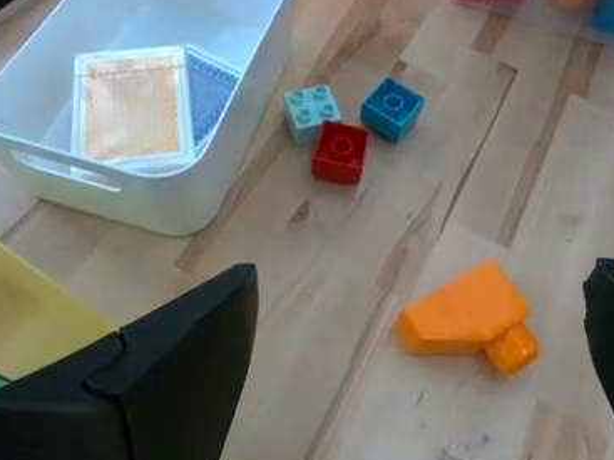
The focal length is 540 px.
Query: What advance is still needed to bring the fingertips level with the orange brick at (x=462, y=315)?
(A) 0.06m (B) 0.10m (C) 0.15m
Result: (C) 0.15m
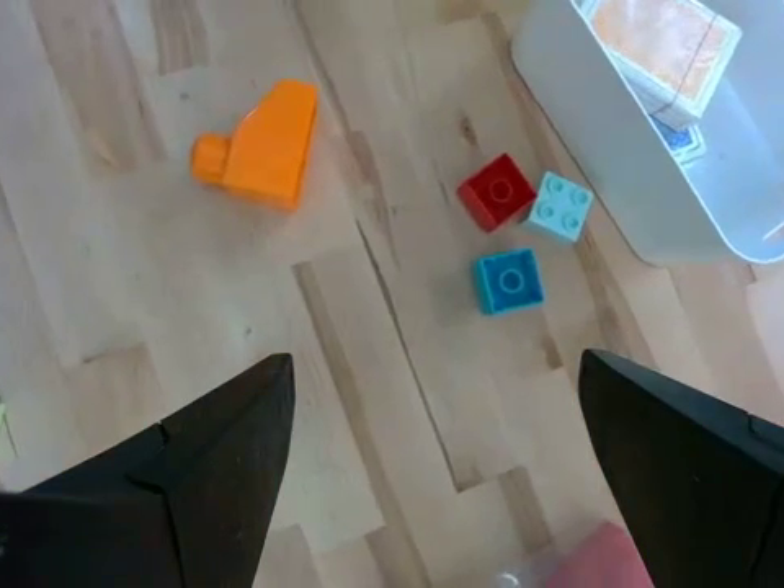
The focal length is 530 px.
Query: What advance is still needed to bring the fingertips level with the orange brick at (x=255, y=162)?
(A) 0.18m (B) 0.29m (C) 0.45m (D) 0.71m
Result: (A) 0.18m
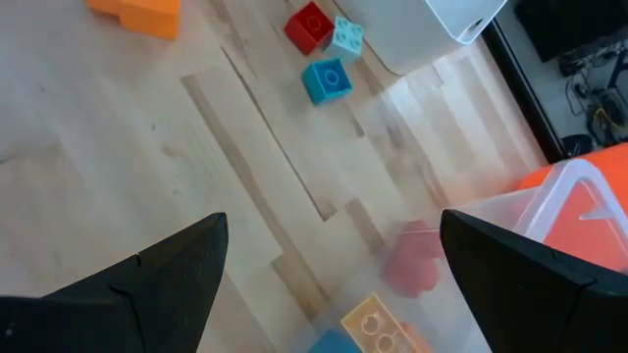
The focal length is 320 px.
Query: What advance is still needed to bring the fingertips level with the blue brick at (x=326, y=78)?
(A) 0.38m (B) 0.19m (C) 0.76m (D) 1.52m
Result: (B) 0.19m
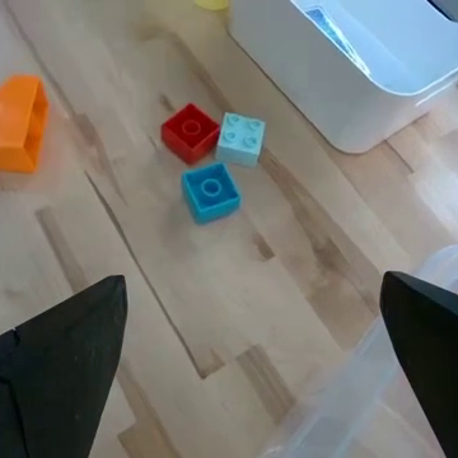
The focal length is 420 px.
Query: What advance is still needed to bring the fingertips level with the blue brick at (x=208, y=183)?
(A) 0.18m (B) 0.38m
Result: (A) 0.18m
